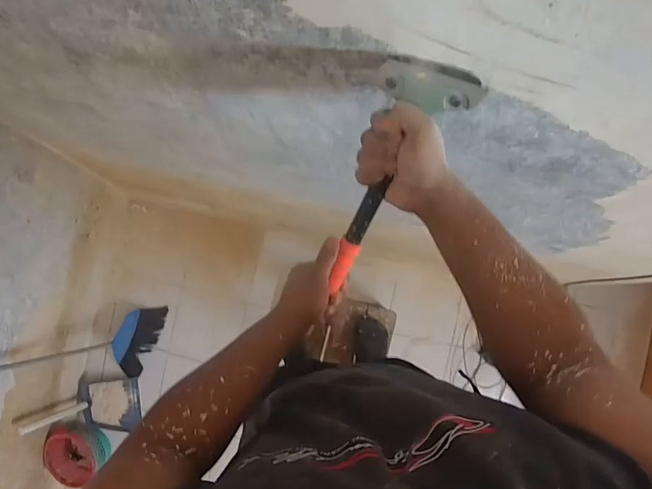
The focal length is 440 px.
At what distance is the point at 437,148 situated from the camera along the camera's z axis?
374 mm

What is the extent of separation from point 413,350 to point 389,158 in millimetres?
1552

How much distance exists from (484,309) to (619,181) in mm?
290

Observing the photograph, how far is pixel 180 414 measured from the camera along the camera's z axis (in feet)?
1.256

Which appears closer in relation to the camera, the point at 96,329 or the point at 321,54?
the point at 321,54

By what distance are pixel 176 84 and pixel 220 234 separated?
1.332 m

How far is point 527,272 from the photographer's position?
0.359 metres

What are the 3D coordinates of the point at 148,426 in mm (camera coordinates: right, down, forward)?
(-166, 175, 369)

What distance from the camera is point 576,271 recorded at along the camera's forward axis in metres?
0.963

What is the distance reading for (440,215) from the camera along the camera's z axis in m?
0.394

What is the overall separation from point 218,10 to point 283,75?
12.5cm

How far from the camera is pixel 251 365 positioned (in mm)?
448

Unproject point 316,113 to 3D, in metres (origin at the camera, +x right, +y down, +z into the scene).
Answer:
(-0.010, -0.168, 0.553)

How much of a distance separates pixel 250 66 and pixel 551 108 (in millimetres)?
319

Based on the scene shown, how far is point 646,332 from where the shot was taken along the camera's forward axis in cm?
178.3

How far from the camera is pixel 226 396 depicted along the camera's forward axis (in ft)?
1.358

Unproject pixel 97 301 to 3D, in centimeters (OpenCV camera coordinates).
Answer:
(-96.8, 24.5, 168.5)

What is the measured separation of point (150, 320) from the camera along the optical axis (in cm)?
177.6

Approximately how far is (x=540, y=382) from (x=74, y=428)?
2016 millimetres
